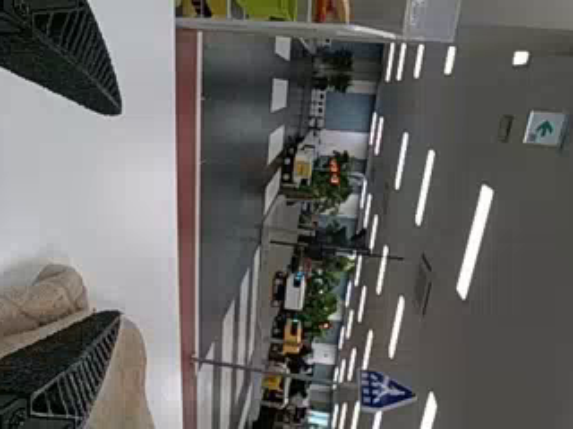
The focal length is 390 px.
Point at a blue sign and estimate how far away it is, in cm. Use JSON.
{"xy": [385, 395], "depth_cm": 333.7}
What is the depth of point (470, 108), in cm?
473.1
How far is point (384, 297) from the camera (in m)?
7.574
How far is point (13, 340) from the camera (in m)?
0.295
